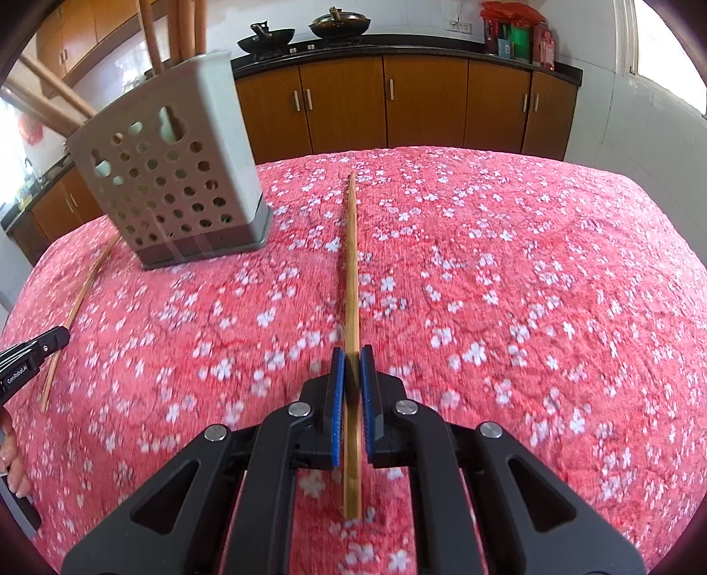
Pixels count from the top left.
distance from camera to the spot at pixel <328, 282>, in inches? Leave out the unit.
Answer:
6.4
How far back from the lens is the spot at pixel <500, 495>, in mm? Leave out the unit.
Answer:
42
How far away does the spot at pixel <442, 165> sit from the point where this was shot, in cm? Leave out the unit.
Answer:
25.9
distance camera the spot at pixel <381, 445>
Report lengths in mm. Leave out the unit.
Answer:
67
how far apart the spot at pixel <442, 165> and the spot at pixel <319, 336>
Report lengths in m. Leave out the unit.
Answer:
0.226
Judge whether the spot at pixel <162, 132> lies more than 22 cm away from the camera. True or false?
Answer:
false
